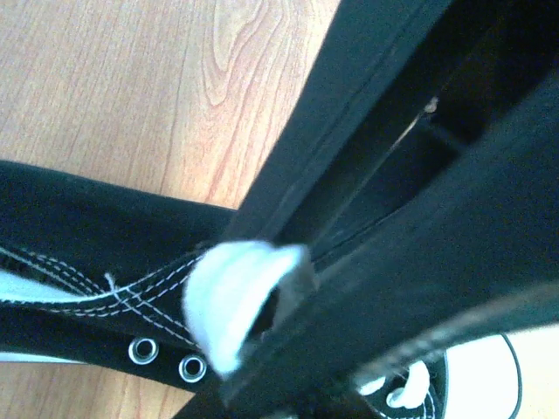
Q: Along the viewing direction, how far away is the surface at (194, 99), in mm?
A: 187
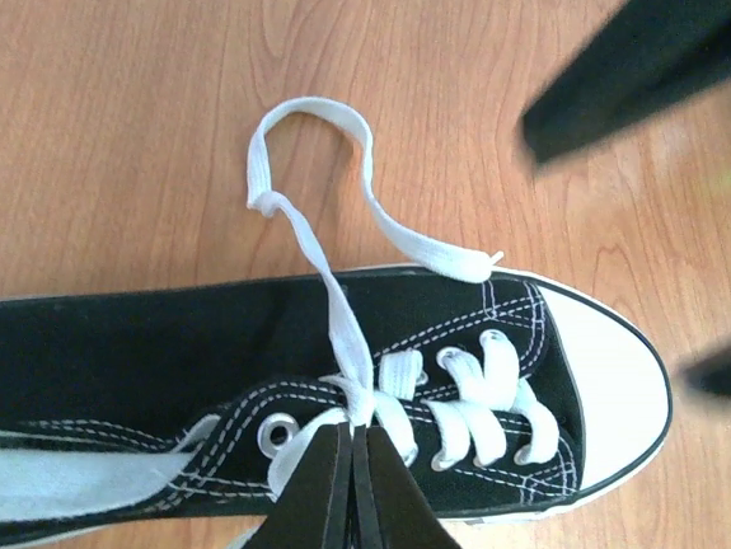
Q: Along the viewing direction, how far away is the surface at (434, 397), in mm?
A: 141
